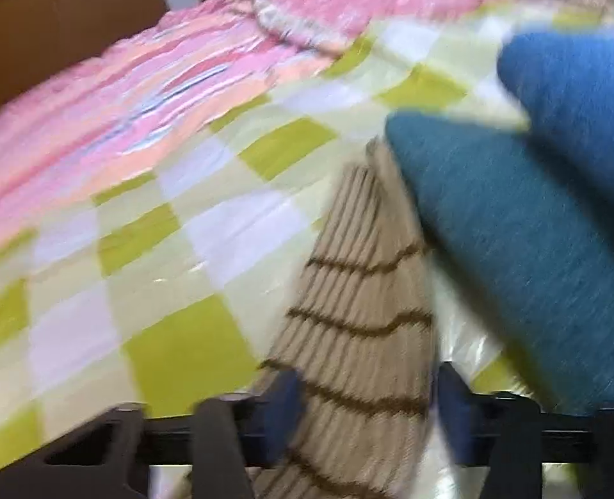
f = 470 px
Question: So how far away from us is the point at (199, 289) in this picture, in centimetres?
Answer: Its depth is about 22.9 cm.

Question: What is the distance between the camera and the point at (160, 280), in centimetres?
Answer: Close to 24.2 cm.

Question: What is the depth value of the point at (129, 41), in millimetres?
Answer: About 862 mm.

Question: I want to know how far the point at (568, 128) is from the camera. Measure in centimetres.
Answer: Looks like 10.6 cm.

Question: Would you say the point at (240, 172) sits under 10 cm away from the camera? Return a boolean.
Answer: False

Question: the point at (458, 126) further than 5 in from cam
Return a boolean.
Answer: True

